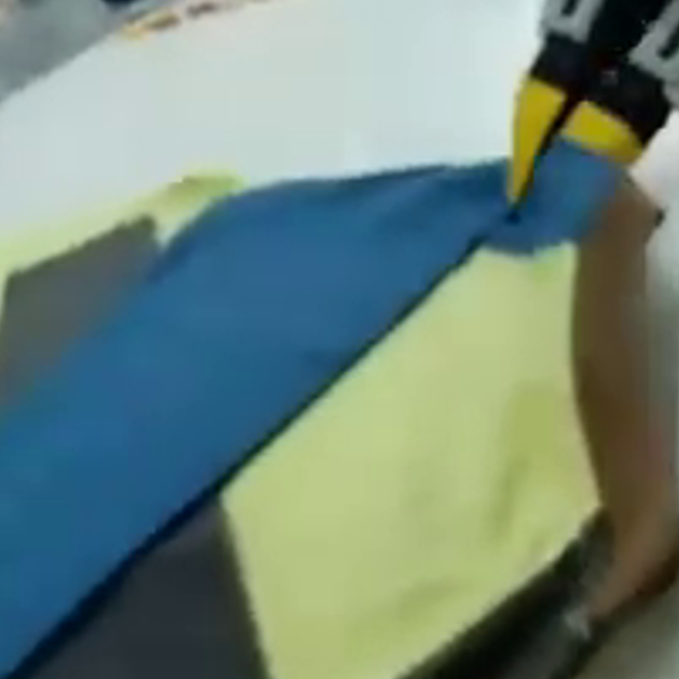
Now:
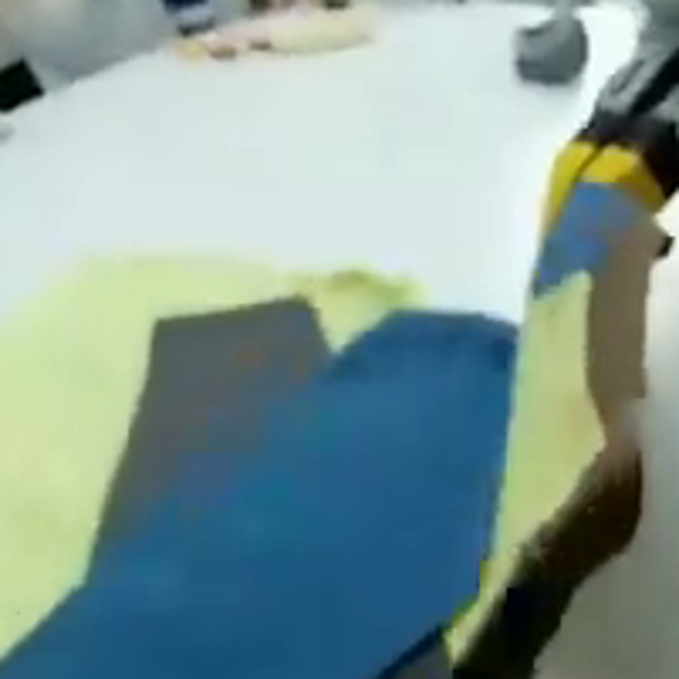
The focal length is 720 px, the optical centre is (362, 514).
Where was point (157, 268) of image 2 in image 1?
[95, 219]
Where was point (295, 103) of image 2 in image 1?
[237, 46]
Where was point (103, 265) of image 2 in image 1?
[43, 231]
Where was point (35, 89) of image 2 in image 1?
out of view
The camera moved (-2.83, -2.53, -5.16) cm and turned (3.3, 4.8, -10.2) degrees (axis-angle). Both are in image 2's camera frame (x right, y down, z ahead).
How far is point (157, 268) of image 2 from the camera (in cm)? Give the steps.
In image 1: (95, 219)
Lens distortion: too large to triangulate
Estimated depth ≈ 44.0 cm
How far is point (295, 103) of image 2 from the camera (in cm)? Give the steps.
In image 1: (237, 46)
Lens distortion: too large to triangulate
Estimated depth ≈ 76.7 cm
